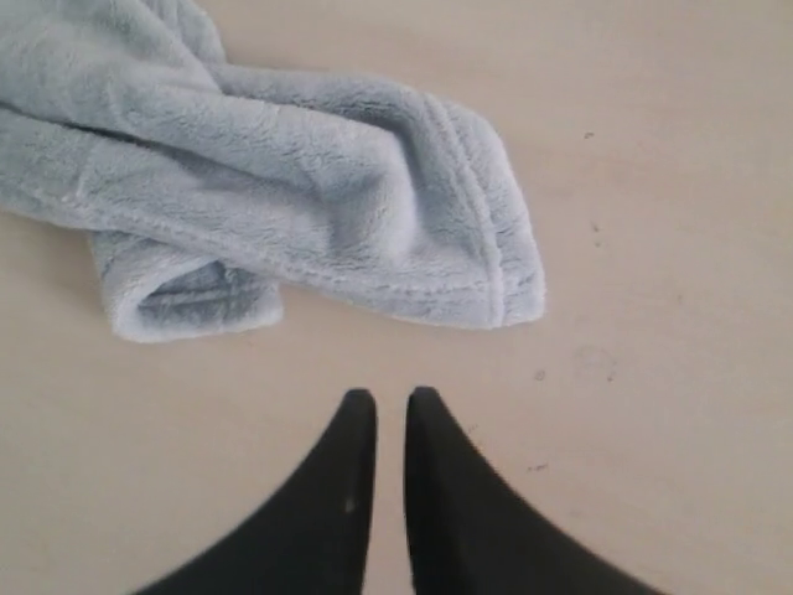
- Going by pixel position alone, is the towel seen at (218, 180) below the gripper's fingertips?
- no
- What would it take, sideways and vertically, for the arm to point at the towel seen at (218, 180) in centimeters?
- 7.1 centimeters left, 1.9 centimeters up
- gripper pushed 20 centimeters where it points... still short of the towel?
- no
